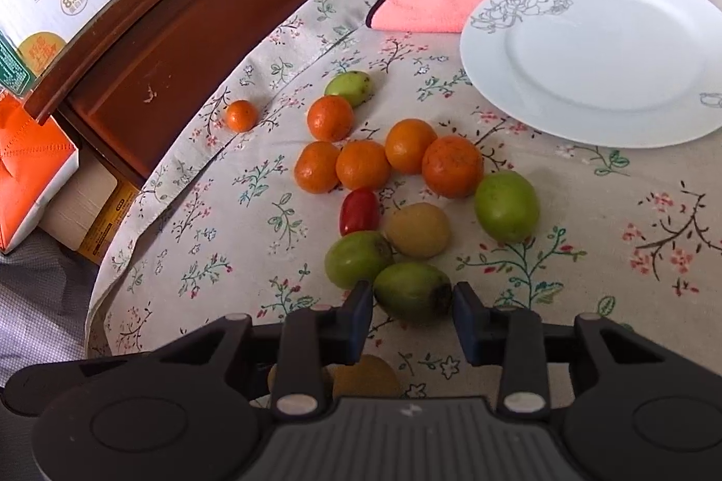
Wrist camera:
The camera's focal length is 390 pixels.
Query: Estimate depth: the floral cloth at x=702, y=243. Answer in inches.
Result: It's roughly 5.5 inches from the lens.
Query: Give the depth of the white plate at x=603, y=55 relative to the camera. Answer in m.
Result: Its depth is about 0.218 metres.
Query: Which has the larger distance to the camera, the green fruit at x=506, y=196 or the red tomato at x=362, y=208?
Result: Looks like the red tomato.
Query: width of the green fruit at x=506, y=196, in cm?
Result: Something like 2.8 centimetres.
